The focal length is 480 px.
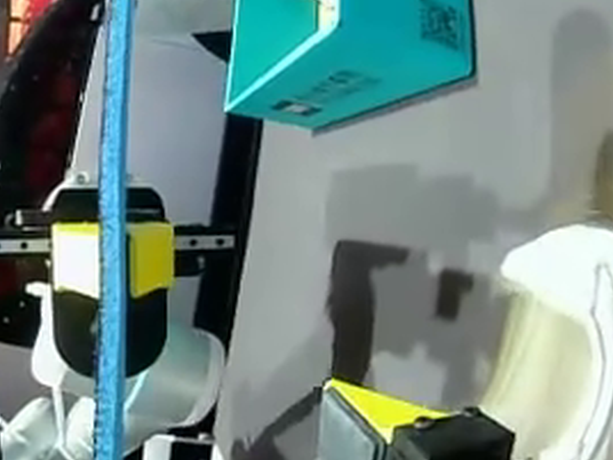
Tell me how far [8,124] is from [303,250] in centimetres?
228.4

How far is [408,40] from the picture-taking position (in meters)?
0.372

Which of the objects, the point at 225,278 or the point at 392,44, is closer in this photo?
the point at 392,44

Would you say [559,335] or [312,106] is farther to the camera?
[312,106]

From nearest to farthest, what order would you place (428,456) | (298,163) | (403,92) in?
1. (428,456)
2. (403,92)
3. (298,163)

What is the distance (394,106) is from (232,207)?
2278mm

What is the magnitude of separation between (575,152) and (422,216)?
18.8 centimetres

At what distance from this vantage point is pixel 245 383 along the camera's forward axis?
0.854m

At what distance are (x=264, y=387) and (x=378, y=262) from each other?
1.169ft

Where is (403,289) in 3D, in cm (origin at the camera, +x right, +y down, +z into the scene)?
(9.9, 5.8, 47.6)

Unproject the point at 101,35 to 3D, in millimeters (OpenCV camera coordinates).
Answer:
(-1098, -1110, 2396)

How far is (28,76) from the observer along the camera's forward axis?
7.324 ft

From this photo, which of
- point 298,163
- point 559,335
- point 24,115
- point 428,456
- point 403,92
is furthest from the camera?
point 24,115

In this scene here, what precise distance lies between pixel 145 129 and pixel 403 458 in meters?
2.637

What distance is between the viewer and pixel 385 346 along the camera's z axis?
1.598 ft

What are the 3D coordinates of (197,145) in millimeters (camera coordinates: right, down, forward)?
(-597, -475, 2629)

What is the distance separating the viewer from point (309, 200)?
0.720m

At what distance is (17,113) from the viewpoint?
7.406ft

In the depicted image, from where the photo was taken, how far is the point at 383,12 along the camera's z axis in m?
0.358

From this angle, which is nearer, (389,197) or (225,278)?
(389,197)

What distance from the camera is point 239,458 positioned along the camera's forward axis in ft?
2.664

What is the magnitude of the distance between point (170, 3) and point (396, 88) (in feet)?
1.551

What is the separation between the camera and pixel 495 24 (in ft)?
1.222
